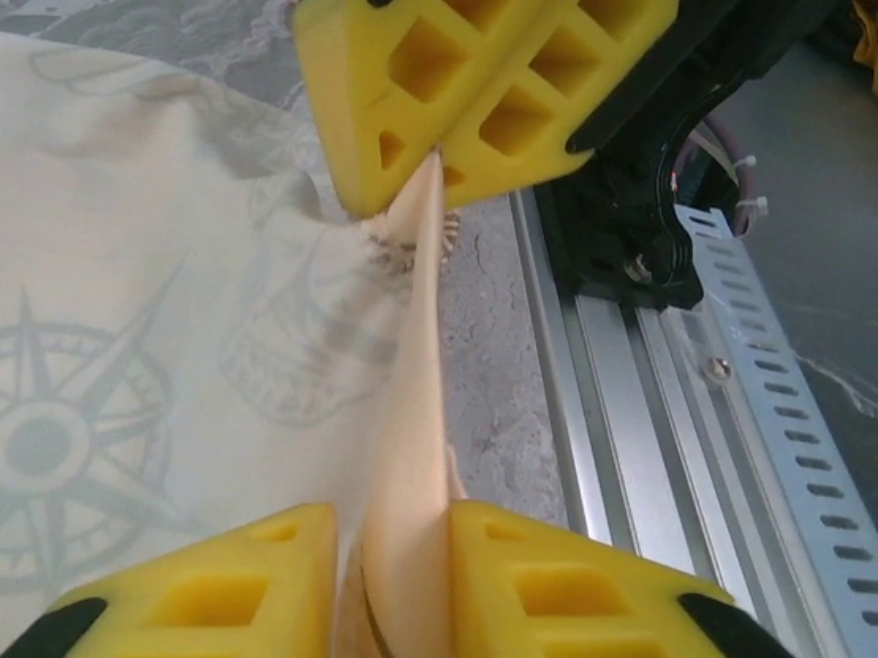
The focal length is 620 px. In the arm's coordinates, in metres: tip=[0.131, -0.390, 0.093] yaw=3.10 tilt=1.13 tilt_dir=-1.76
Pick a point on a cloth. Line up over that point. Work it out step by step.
Cloth: pixel (56, 334)
Spot straight below the gripper: (388, 536)
Gap right in the picture ≈ -0.076 m
Gap up in the picture ≈ 0.070 m
Picture right, in the arm's axes = (cos(yaw), sin(yaw)) = (cos(3.10), sin(3.10)) = (-0.999, 0.042)
Picture up, in the arm's axes = (-sin(yaw), cos(yaw)) = (-0.042, -0.999)
Move = gap right · picture right + gap up · picture up = -0.076 · (-0.999, 0.042) + 0.070 · (-0.042, -0.999) = (0.073, -0.073) m
Target = tip + move = (0.131, -0.390) + (0.073, -0.073) = (0.204, -0.463) m
Distance to move = √(0.073² + (-0.073)²) = 0.103 m
Lined up before the move (within 0.02 m)? 0.103 ≥ 0.02, so no
